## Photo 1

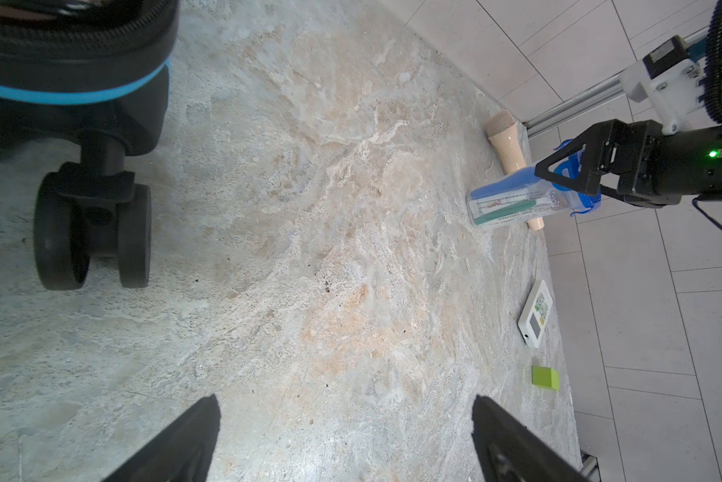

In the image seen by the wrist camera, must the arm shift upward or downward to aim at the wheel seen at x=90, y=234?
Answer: up
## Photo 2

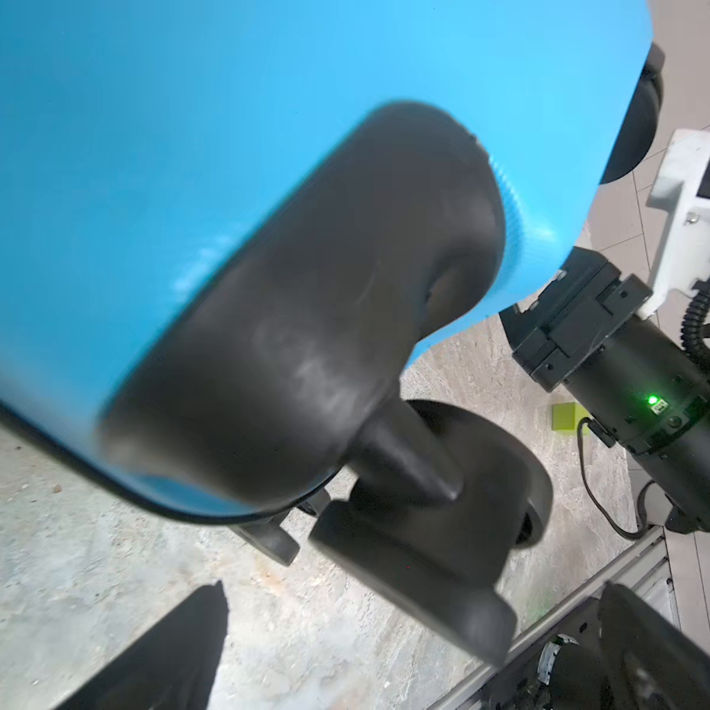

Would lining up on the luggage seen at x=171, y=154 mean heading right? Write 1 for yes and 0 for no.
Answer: 0
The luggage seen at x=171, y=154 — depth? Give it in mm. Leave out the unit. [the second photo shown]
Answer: 53
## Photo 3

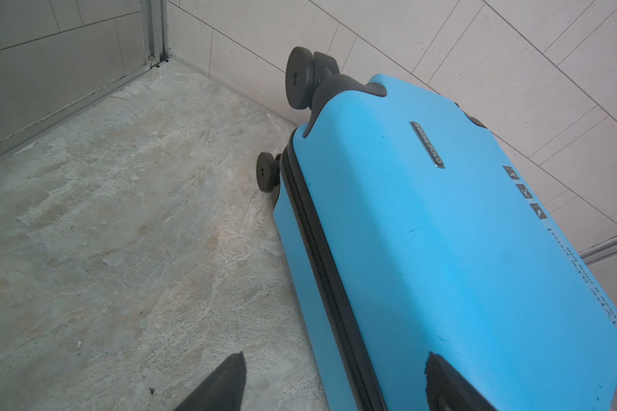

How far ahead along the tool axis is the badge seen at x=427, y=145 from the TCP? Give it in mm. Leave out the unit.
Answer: 158
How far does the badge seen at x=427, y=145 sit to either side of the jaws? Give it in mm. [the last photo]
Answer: 83 to the right
